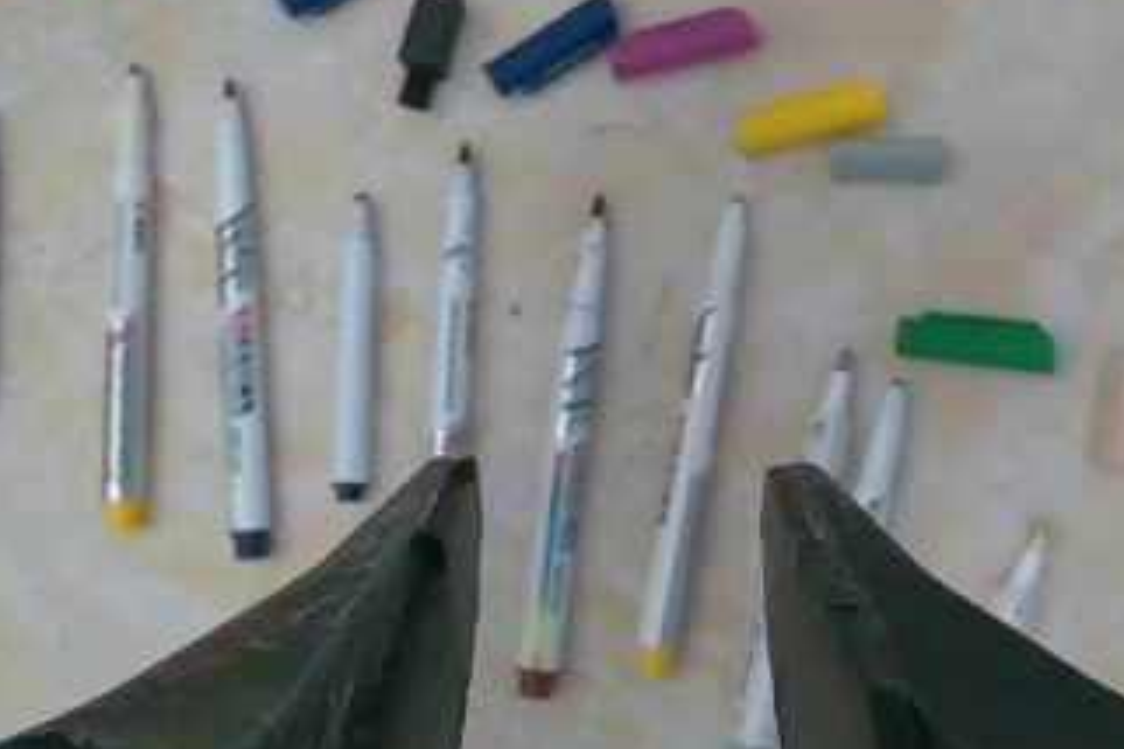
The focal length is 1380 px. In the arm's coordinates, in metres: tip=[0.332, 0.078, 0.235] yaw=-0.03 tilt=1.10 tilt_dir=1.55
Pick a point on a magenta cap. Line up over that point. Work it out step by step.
Magenta cap: pixel (719, 33)
Spot straight below the gripper: (647, 561)
Offset right in the image ~ 0.020 m
Offset up in the image ~ 0.146 m
Image right, in the arm's axes = (cos(yaw), sin(yaw)) = (cos(-0.03), sin(-0.03)) = (1.000, -0.030)
Image up, in the arm's axes = (-sin(yaw), cos(yaw)) = (0.030, 1.000)
Move = offset right * image right + offset up * image up = 0.020 * (1.000, -0.030) + 0.146 * (0.030, 1.000) = (0.024, 0.145) m
New position = tip + move = (0.332, 0.078) + (0.024, 0.145) = (0.356, 0.223) m
Length of the move = sqrt(0.024**2 + 0.145**2) = 0.147 m
Lined up before moving (within 0.02 m)? 0.147 >= 0.02, so no
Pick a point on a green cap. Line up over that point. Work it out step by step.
Green cap: pixel (947, 337)
Spot straight below the gripper: (647, 561)
Offset right in the image ~ 0.080 m
Offset up in the image ~ 0.059 m
Image right, in the arm's axes = (cos(yaw), sin(yaw)) = (cos(-0.03), sin(-0.03)) = (1.000, -0.030)
Image up, in the arm's axes = (-sin(yaw), cos(yaw)) = (0.030, 1.000)
Move = offset right * image right + offset up * image up = 0.080 * (1.000, -0.030) + 0.059 * (0.030, 1.000) = (0.082, 0.057) m
New position = tip + move = (0.332, 0.078) + (0.082, 0.057) = (0.414, 0.135) m
Length of the move = sqrt(0.082**2 + 0.057**2) = 0.100 m
Lined up before moving (within 0.02 m)? 0.100 >= 0.02, so no
